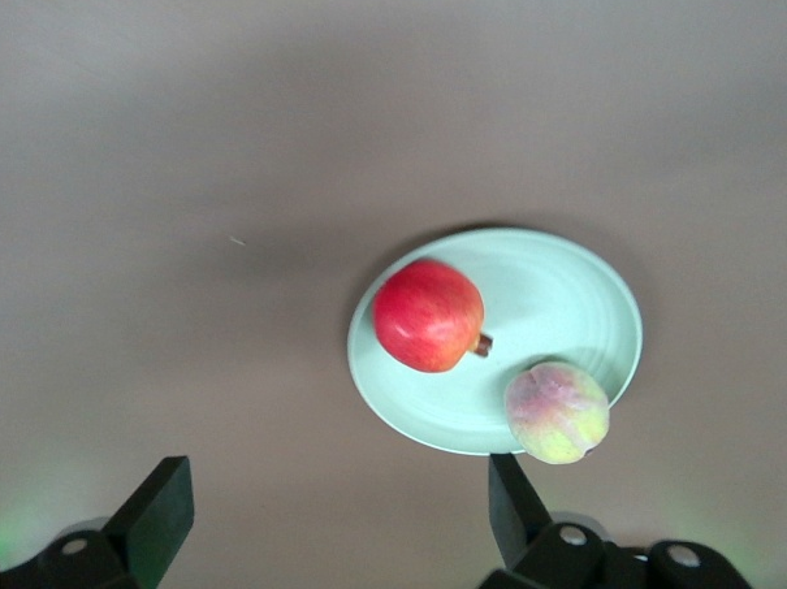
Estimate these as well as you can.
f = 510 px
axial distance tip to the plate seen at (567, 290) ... 0.219 m
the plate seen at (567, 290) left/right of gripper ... Right
